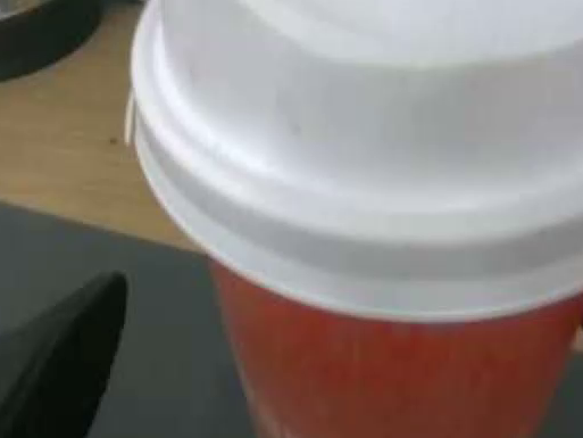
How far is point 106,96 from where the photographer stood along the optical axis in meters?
0.46

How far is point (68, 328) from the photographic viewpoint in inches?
3.93

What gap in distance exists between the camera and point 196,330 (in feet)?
0.99

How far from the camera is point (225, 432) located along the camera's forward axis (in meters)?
0.26

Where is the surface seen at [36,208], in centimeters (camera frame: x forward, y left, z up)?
(37.7, 17.3, 0.5)

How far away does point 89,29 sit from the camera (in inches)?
20.67

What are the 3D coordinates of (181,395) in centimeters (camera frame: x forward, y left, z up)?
(27.7, 5.5, -6.7)

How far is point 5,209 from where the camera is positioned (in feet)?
1.24

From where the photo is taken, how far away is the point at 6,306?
323 millimetres

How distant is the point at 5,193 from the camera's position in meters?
0.39

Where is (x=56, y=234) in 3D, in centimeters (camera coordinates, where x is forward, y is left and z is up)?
(35.8, 15.1, -0.8)

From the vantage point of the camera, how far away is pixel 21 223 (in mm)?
367
